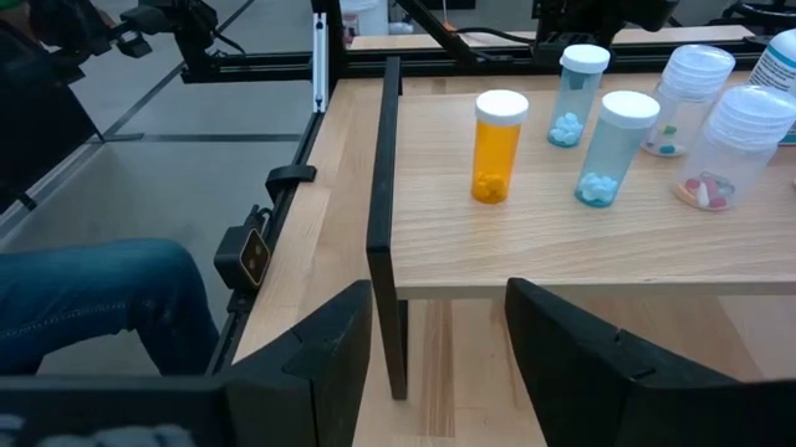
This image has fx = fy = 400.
With a reach of 4 in from the fingertips, would the gripper be unable to touch the small orange bottle at [501, 104] without moving the arm? Yes or no?

yes

With respect to the small white-capped bottle at [700, 66], is the small orange bottle at [501, 104] on the right or the left as seen in the photo?

left

Will moving the gripper forward by 3 in undershoot the small white-capped bottle at [700, 66] at the fingertips? Yes or no?

yes

